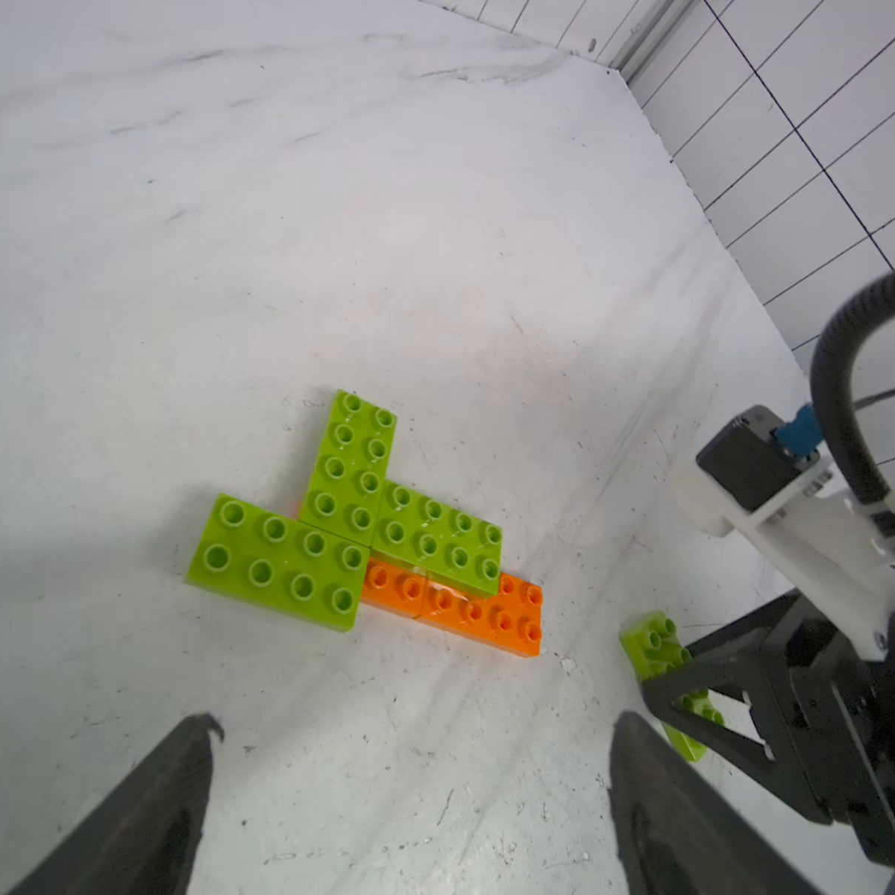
The distance separating the orange brick at <498, 620> from the fingertips is 140 mm.
In the left-right direction, the lime-green lego brick at <265, 561> is displaced from the claw by 43 mm left.
The axial distance from the jaws to the lime-green lego brick at <265, 561> is 81 mm.
For the fingertips to be even with the green brick at <434, 538>, the arm must advance 114 mm.
